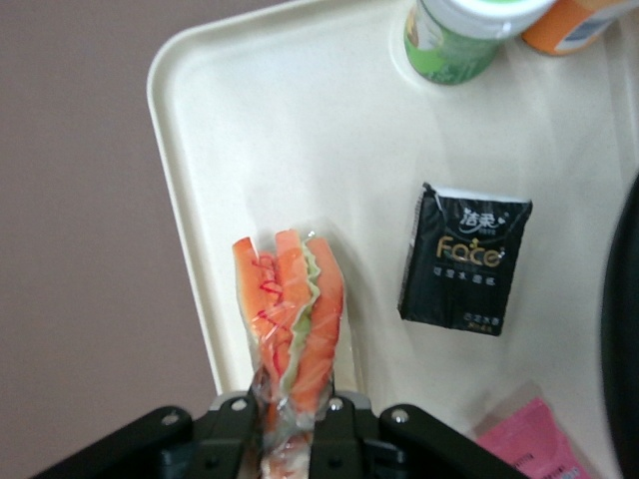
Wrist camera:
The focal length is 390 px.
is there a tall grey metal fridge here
no
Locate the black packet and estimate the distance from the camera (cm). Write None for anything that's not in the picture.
(x=464, y=258), 18.8 cm
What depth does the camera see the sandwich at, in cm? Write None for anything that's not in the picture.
15.5 cm
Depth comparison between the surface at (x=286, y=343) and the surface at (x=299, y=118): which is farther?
the surface at (x=299, y=118)
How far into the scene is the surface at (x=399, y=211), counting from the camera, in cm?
21.7 cm
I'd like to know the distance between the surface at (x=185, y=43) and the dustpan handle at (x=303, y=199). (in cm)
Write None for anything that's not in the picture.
None
